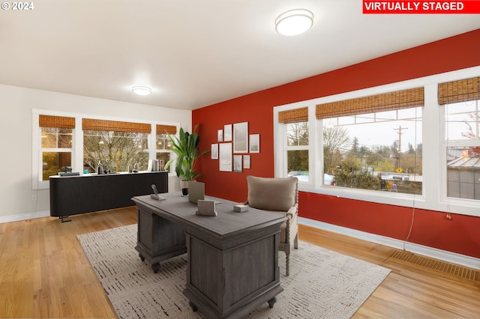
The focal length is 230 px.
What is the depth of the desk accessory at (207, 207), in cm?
193.7
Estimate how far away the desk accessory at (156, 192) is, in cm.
266.3
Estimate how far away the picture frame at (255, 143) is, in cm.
488.3
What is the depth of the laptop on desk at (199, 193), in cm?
238.5
